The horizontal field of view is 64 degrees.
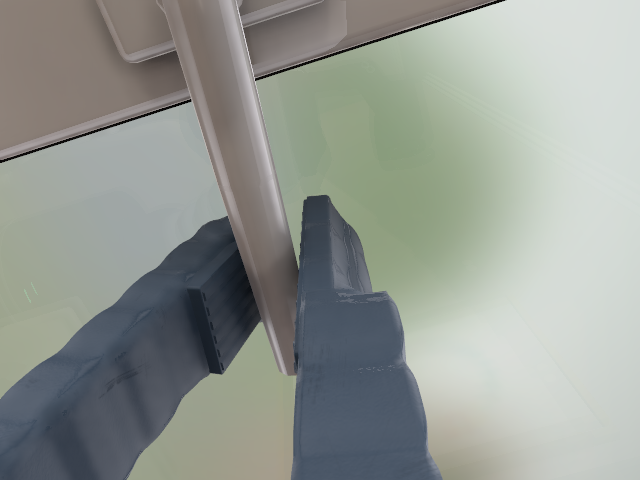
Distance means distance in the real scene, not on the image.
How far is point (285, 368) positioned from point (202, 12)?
0.363 feet

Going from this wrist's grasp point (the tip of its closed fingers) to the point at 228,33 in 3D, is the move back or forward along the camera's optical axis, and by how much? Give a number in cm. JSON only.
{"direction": "back", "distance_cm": 7.0}

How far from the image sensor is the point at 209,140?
0.135 metres

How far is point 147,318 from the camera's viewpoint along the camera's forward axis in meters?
0.128

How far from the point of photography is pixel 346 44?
17.4 cm

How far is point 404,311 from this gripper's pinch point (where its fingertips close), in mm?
160

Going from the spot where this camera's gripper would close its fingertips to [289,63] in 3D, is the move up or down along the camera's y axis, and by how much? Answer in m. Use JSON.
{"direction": "up", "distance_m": 0.061}

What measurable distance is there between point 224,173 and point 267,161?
0.040 ft

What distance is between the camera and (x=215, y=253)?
0.512 feet

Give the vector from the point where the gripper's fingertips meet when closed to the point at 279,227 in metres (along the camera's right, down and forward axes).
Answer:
(-0.007, -0.004, -0.046)

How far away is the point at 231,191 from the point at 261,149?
1.4 cm

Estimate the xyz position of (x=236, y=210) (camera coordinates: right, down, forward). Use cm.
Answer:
(-2.3, -0.8, 14.2)

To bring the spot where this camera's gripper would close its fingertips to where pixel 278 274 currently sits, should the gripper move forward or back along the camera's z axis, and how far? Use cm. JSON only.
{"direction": "back", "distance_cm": 4.1}

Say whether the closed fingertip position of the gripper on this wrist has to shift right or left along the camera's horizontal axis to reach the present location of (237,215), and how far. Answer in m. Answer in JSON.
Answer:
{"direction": "left", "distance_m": 0.018}

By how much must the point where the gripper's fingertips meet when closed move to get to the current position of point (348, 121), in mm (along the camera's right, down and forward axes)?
(20, -65, 84)

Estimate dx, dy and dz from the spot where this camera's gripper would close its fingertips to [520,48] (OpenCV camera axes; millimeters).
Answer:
(110, -100, 74)

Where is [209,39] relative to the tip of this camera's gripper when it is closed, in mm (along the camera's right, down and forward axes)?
(-22, -48, -72)

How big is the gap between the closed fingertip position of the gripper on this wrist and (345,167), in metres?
0.105

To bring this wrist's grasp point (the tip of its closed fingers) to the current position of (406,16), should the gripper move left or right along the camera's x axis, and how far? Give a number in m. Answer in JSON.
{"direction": "right", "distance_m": 0.034}

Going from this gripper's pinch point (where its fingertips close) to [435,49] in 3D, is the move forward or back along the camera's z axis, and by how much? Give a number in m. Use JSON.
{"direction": "forward", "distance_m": 0.071}
